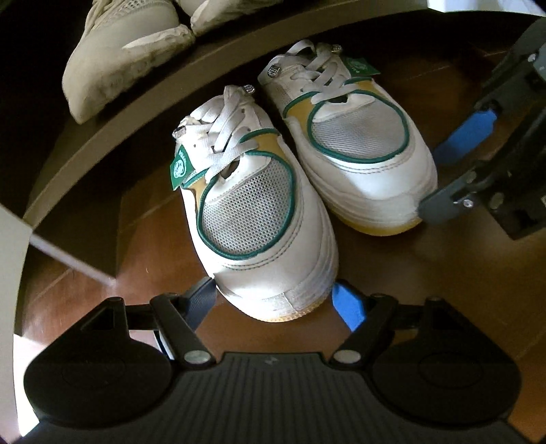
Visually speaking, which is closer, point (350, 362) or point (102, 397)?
point (102, 397)

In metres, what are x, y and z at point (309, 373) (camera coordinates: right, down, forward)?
(0.008, 0.036, 0.056)

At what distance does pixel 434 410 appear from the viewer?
0.037 metres

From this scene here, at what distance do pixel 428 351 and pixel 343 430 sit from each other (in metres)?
0.037

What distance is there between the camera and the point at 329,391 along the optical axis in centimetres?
4.9

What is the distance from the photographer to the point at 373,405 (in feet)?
0.141

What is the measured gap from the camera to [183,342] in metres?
0.069

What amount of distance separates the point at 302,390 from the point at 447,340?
48 mm

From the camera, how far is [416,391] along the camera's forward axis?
0.044 metres

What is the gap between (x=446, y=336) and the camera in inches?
2.45

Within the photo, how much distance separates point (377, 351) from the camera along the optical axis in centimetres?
6.8

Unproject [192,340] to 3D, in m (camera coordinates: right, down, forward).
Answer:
(-0.026, 0.035, 0.072)

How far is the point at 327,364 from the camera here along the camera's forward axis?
60mm

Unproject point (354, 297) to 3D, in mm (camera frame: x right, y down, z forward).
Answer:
(38, 34, 118)

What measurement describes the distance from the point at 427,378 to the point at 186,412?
5.7cm

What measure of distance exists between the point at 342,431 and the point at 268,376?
2.4 centimetres

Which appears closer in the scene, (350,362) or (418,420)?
(418,420)

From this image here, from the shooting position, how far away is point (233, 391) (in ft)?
0.164

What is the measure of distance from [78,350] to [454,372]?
106mm
